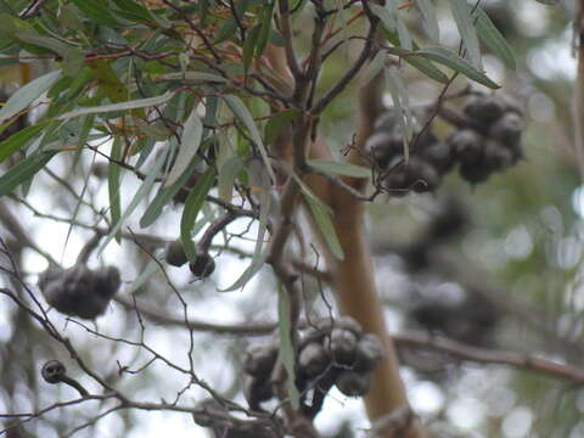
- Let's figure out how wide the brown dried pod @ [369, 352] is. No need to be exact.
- About 2 cm.
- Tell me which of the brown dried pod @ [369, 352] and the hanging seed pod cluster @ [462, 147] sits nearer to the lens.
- The brown dried pod.
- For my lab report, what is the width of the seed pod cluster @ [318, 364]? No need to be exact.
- About 5 cm.
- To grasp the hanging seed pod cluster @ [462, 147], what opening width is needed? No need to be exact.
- About 5 cm.
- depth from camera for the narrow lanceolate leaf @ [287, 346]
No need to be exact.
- About 74 cm.
